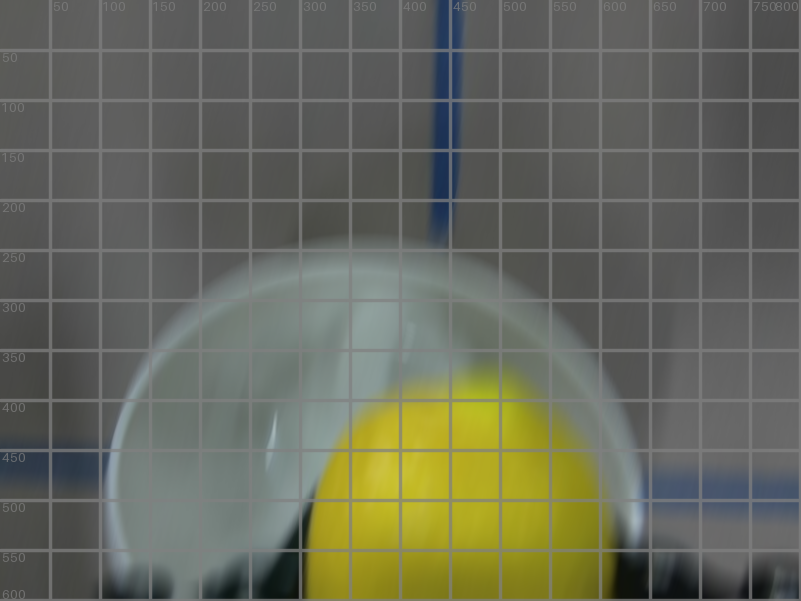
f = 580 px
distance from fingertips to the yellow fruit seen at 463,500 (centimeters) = 4.9
